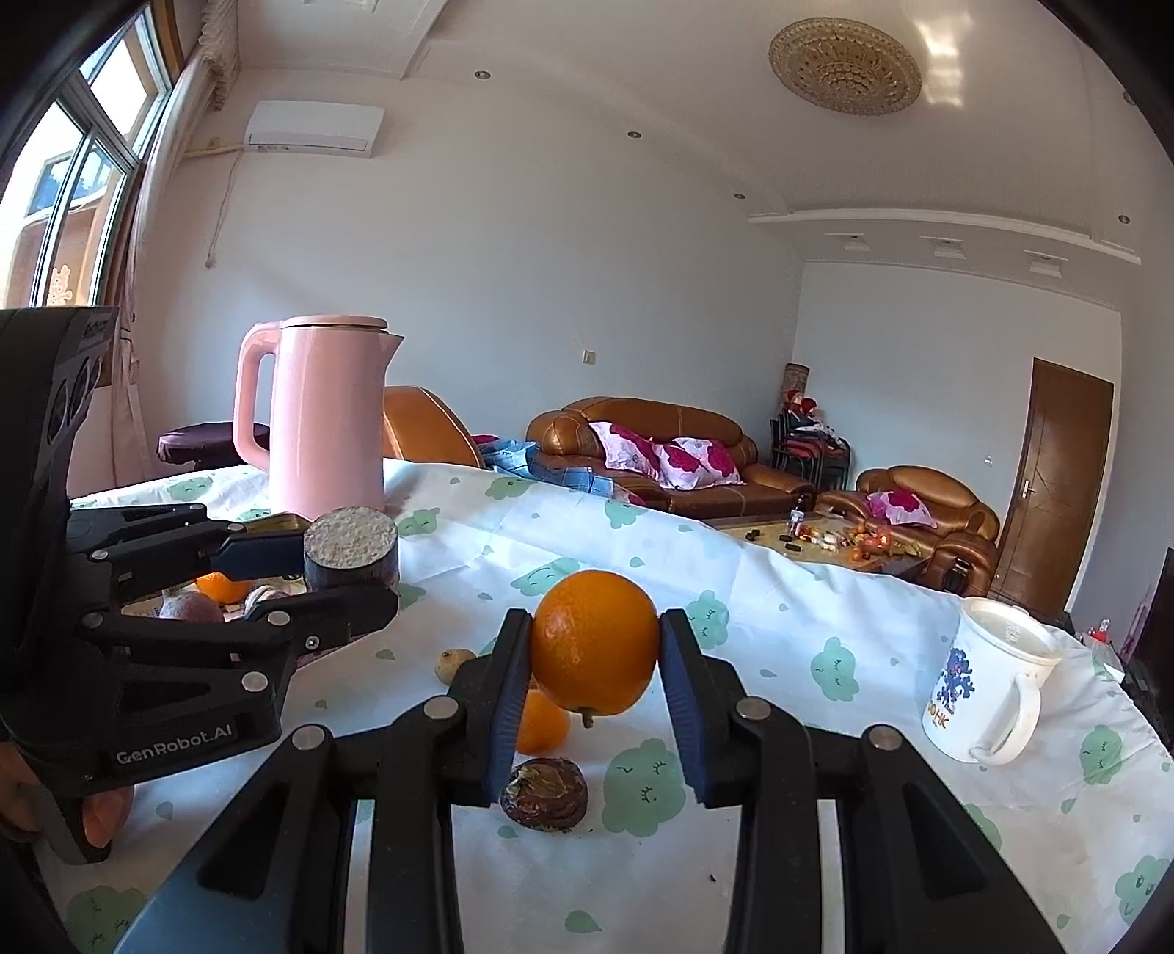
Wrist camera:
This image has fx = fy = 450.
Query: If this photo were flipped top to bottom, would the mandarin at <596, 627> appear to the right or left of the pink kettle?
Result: right
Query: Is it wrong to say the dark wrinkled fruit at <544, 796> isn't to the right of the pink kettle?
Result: yes
